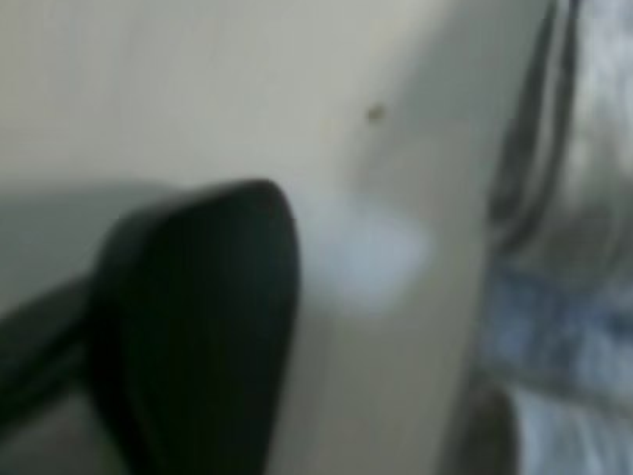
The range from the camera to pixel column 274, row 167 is 13.0 cm.
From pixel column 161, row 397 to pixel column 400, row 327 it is 4.7 cm.
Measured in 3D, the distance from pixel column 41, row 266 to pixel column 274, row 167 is 3.2 cm.
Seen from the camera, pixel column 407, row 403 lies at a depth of 12.2 cm.
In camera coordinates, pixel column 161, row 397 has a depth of 8.5 cm.
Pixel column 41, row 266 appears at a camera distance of 12.3 cm.
